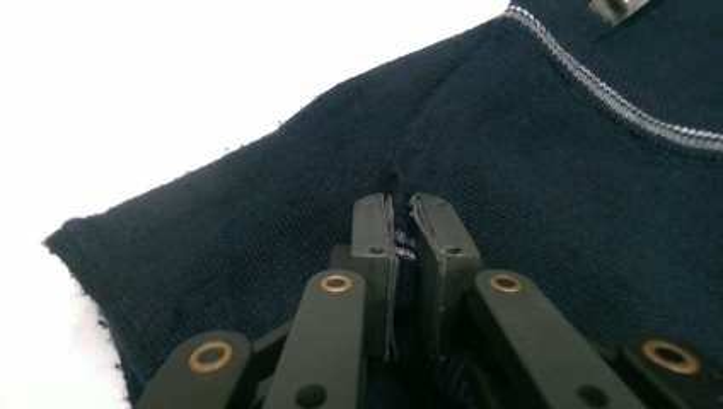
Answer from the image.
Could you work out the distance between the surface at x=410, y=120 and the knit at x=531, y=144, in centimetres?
roughly 4.6 centimetres
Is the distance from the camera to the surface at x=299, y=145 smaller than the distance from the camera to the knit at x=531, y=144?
yes
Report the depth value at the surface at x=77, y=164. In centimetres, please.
roughly 12.3 centimetres
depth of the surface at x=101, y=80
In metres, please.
roughly 0.139 metres
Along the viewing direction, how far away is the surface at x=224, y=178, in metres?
roughly 0.098 metres
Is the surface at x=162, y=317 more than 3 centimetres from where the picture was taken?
yes
